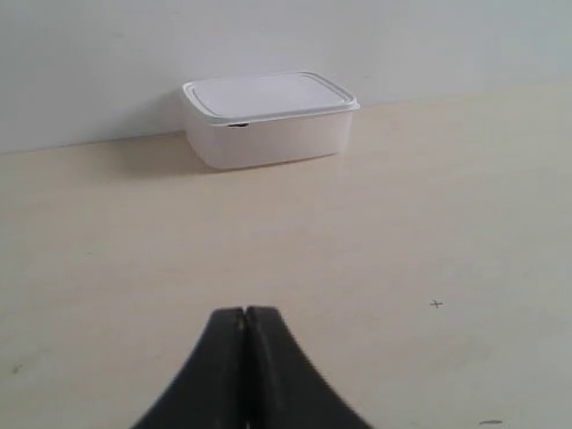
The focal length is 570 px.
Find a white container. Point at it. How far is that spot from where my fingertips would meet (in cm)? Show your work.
Where the fingertips would meet: at (246, 350), depth ≈ 12.0 cm
White container: at (269, 119), depth ≈ 59.6 cm
Forward = object depth − fingertip depth = 59.6 − 12.0 = 47.6 cm
Right of the fingertips ≈ 3.0 cm
Down from the fingertips ≈ -11.4 cm
Total distance = √(forward² + right² + down²) = √(47.6² + 3.0² + (-11.4)²) = 49.0 cm
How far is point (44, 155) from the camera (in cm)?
64.7
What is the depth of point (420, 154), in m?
0.661
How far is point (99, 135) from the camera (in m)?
0.674
